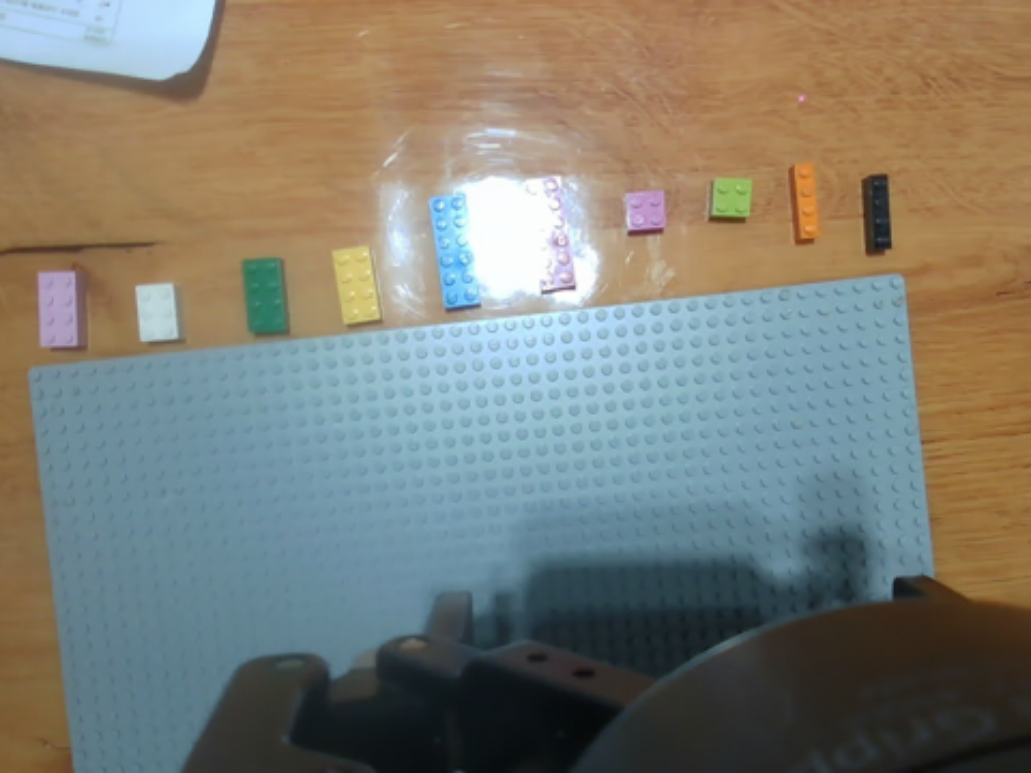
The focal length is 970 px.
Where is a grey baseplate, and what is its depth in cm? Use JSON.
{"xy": [630, 469], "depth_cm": 42.5}
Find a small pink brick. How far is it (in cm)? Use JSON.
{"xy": [63, 312], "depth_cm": 41.9}
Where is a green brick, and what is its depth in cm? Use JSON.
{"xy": [263, 269], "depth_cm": 41.9}
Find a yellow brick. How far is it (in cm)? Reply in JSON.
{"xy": [355, 267], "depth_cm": 41.9}
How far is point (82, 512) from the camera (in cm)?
42.7
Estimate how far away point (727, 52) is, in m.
0.426
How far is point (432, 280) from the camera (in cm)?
42.8
